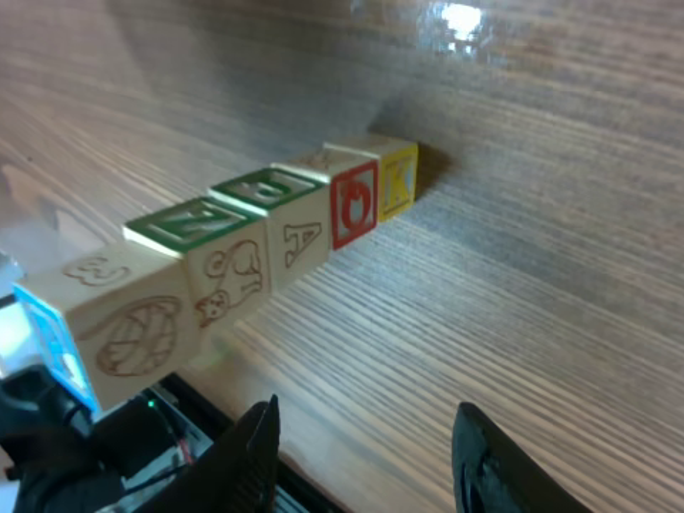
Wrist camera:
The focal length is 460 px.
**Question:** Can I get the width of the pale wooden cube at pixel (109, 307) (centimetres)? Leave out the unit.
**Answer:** 3.8

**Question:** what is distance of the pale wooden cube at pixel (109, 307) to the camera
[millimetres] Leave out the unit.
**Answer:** 106

